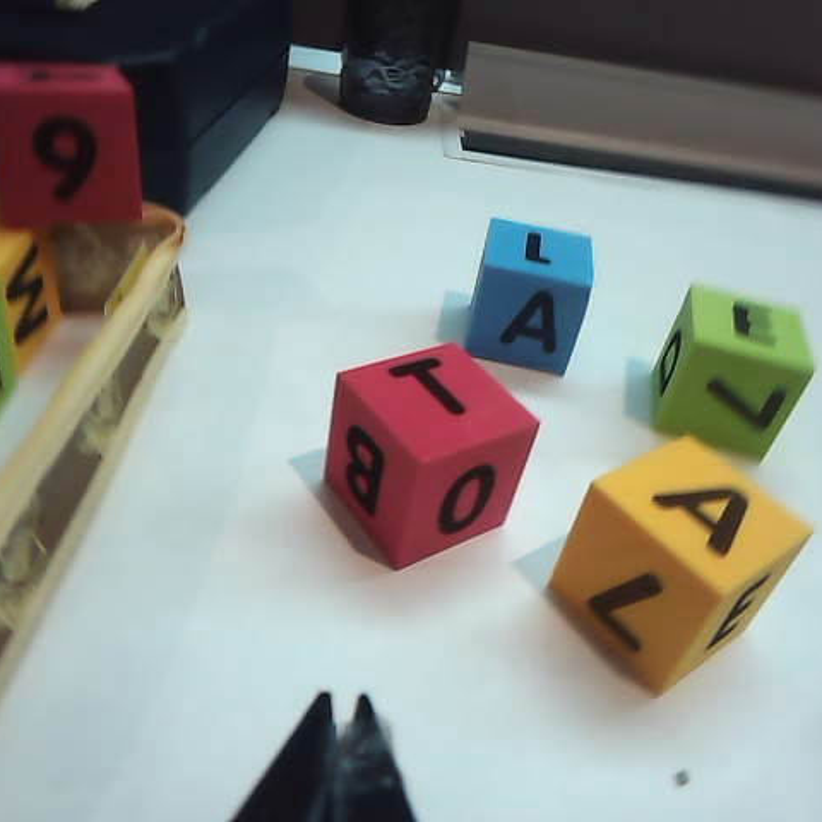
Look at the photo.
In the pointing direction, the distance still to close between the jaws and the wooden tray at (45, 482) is 119 millimetres.
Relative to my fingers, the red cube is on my right.
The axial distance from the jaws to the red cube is 139 millimetres.
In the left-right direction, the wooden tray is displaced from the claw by 98 millimetres left.
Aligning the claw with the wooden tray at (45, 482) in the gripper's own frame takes 98 millimetres left and 46 millimetres down.
